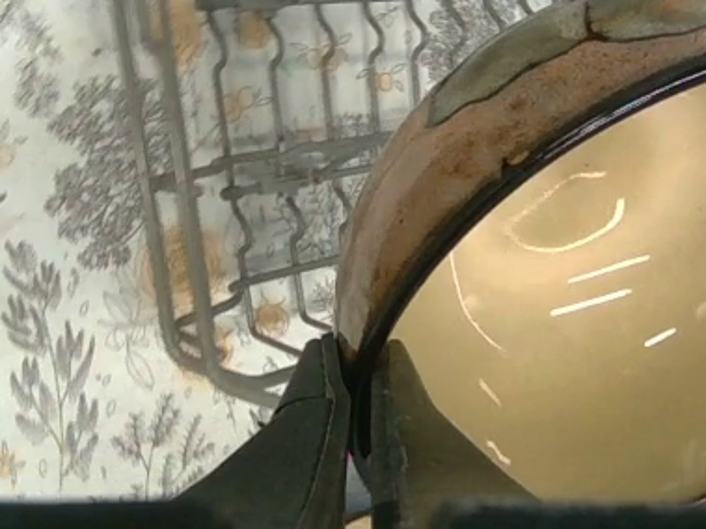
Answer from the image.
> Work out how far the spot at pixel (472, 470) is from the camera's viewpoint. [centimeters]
8.3
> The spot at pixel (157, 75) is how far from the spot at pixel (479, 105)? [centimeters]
26.3
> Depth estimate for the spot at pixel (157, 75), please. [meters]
0.353
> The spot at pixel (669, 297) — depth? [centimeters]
19.3
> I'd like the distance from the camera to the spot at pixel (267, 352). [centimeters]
40.4
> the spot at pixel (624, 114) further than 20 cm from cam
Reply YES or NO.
NO
